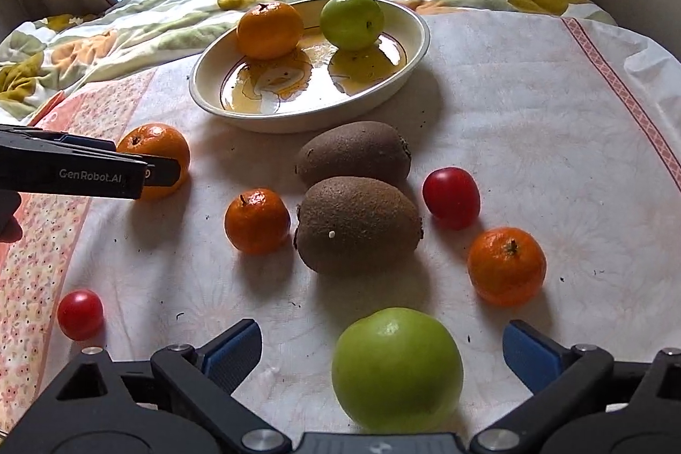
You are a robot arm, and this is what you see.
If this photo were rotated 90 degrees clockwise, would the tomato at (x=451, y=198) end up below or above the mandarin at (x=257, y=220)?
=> below
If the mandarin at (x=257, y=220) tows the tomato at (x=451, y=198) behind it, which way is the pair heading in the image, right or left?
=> left
